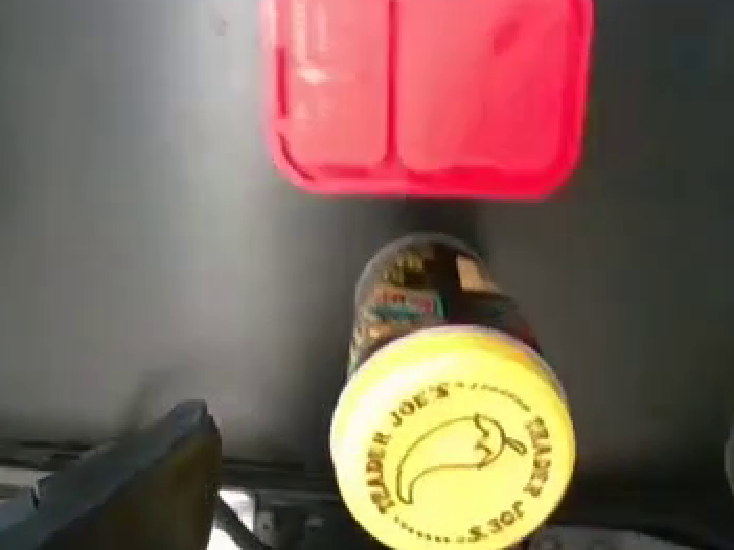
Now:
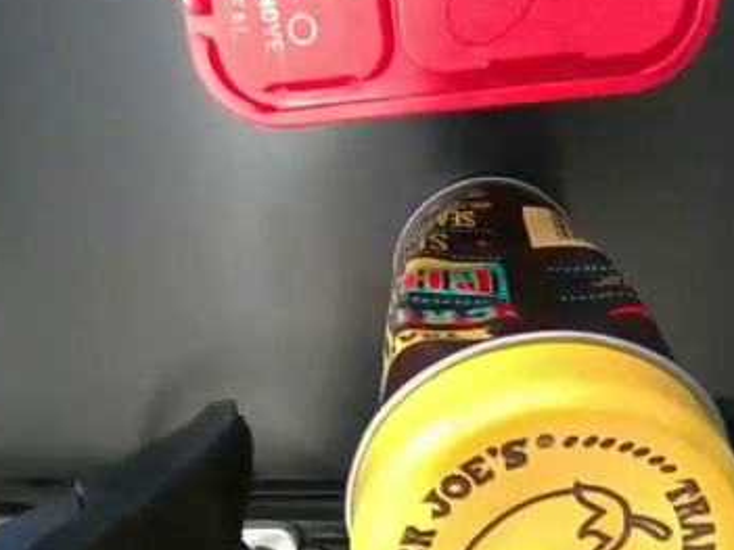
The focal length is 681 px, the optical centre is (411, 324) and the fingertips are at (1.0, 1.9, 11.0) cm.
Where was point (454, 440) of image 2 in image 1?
[408, 380]
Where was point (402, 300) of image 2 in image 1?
[372, 309]
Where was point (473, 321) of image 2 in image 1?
[419, 325]
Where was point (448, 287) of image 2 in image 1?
[404, 304]
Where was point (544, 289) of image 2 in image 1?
[467, 312]
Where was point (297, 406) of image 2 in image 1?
[265, 396]
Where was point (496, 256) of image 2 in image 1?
[436, 288]
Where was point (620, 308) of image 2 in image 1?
[512, 324]
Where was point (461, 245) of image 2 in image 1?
[413, 280]
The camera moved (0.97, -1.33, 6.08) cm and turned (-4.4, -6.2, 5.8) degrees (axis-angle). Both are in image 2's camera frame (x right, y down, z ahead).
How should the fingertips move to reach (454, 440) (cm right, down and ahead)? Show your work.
In image 1: (408, 380)
Lens distortion: small
With the camera's turn undone = (408, 380) rotated by (4.4, 6.2, -5.8) degrees = (485, 324)
Shift in y = 324 − 440 = -116 px
Pixels from centre = 324 − 324 = 0 px
Depth = (focal length × move down − pixels from centre × move ahead) / shift = (681 × (-1.33) − 0 × 6.08) / (-116) = (-905.73 − 0) / (-116) = -905.73 / (-116) = 7.8 cm
Right of the camera = (x − centre x) × depth / focal length = (454 − 411) × 7.8 / 681 = 0.5 cm
Down from the camera = (y − centre y) × depth / focal length = (440 − 324) × 7.8 / 681 = 1.3 cm
From the fingertips = (right, down, depth) − fingertips = (0.5, 1.3, 7.8) − (1.0, 1.9, 11.0) = (-0.5, -0.6, -3.2) cm
Is that point where the fingertips would close? maybe
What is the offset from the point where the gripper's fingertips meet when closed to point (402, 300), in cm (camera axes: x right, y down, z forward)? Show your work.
In image 1: (372, 309)
Lens distortion: small
With the camera's turn undone = (372, 309) rotated by (4.4, 6.2, -5.8) degrees = (442, 257)
Shift in y = 257 − 300 = -43 px
Pixels from centre = 257 − 324 = -67 px
Depth = (focal length × move down − pixels from centre × move ahead) / shift = (681 × (-1.33) − (-67) × 6.08) / (-43) = (-905.73 − (-407.36)) / (-43) = -498.37 / (-43) = 11.6 cm
Right of the camera = (x − centre x) × depth / focal length = (402 − 411) × 11.6 / 681 = -0.2 cm
Down from the camera = (y − centre y) × depth / focal length = (300 − 324) × 11.6 / 681 = -0.4 cm
From the fingertips = (right, down, depth) − fingertips = (-0.2, -0.4, 11.6) − (1.0, 1.9, 11.0) = (-1.2, -2.3, 0.6) cm
Is that point where the fingertips would close? no
